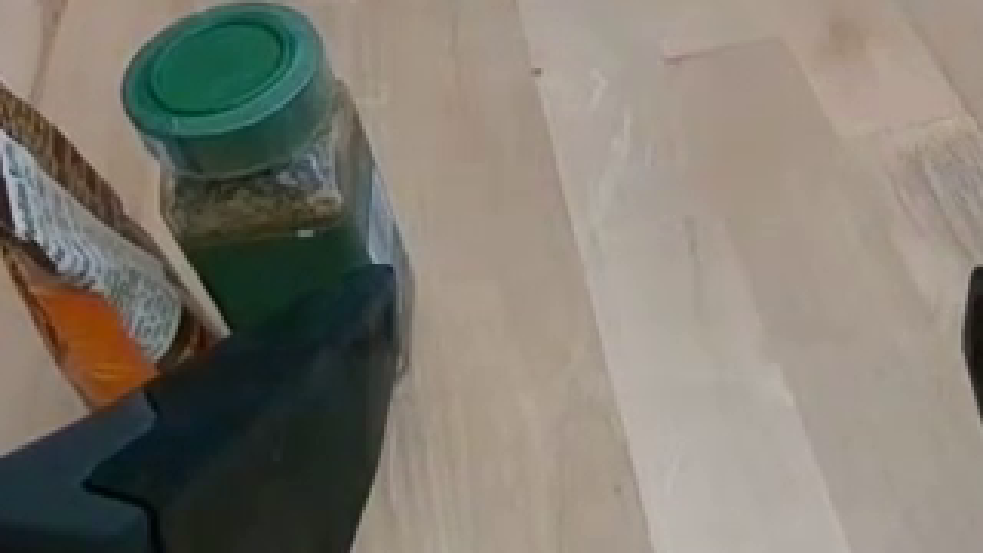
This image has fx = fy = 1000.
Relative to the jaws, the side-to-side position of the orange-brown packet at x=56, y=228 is 4.9 inches left.
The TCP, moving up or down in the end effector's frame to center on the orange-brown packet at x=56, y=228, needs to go 1.5 inches down.
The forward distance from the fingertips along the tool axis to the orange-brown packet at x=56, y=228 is 3.7 inches.
